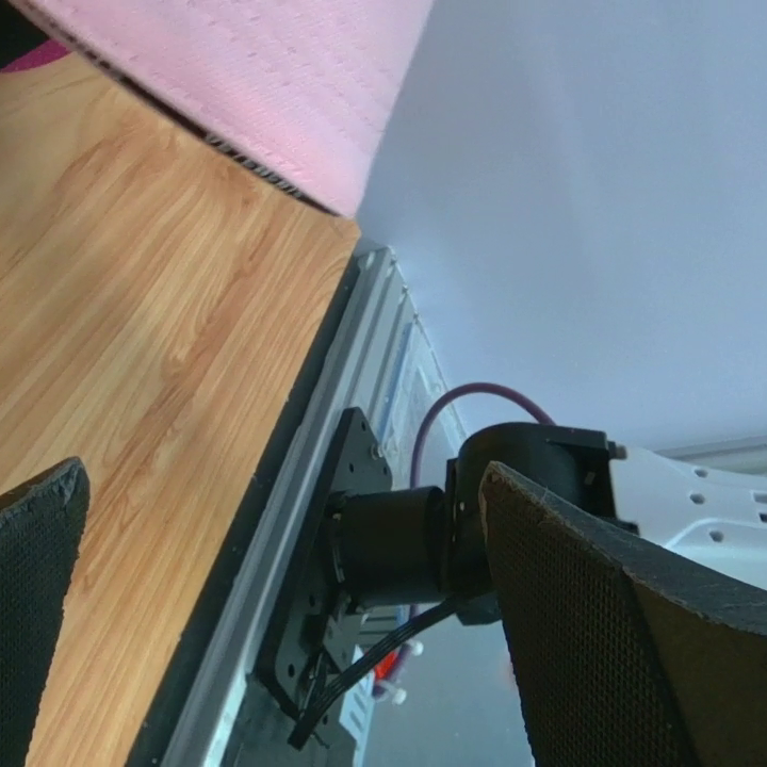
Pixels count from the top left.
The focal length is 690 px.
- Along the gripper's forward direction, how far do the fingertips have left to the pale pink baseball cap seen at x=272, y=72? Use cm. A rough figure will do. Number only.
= 5
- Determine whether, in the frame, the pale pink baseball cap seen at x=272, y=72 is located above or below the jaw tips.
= above
